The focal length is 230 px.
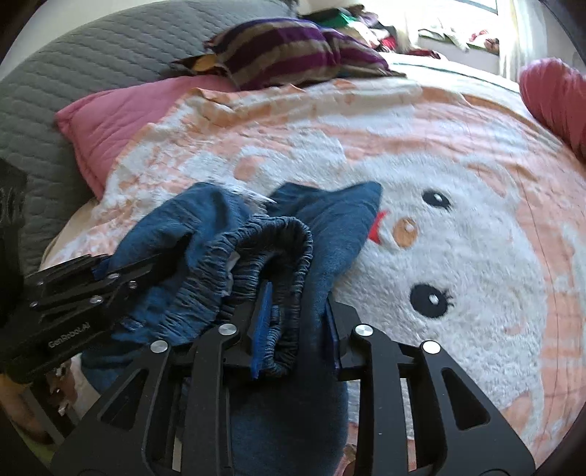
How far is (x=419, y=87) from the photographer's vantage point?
360mm

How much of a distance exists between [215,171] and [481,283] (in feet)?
1.16

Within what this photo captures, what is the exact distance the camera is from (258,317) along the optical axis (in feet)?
0.28

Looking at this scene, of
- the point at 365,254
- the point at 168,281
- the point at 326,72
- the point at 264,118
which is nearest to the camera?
the point at 168,281

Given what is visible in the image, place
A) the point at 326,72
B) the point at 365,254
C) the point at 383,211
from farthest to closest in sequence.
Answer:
the point at 326,72 → the point at 383,211 → the point at 365,254

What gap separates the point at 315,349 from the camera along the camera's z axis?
9.3 centimetres

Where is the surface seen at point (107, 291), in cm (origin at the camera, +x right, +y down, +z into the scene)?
(-9.8, 3.1, 8.7)

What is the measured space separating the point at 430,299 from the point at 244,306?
0.400 ft

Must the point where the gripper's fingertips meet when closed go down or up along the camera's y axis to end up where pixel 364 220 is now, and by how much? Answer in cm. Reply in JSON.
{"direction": "up", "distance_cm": 4.5}

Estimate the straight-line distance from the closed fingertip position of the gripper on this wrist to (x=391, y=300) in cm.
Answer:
6.6

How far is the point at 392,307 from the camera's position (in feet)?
0.44

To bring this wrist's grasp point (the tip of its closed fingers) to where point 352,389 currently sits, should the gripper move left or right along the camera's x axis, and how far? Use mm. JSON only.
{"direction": "right", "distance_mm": 34}

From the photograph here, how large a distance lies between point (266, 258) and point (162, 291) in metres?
0.07

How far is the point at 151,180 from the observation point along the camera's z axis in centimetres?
35.4

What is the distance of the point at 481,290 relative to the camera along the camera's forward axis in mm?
122

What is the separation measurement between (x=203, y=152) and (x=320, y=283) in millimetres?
367

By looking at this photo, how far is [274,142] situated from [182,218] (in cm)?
23.7

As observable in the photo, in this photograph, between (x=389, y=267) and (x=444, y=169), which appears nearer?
(x=389, y=267)

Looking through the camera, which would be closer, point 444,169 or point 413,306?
point 413,306

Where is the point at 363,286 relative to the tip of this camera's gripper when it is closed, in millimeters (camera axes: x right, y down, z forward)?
(49, 1, 21)

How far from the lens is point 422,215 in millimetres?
185

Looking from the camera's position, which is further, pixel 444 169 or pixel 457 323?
pixel 444 169

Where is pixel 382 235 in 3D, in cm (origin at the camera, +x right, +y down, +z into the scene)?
(7.7, 0.2, 18.1)

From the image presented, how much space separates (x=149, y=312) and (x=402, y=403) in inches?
5.29

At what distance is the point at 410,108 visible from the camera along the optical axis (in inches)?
13.63

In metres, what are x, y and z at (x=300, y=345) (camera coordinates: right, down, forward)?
(0.004, 0.053, 0.098)

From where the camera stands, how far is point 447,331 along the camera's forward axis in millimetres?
110
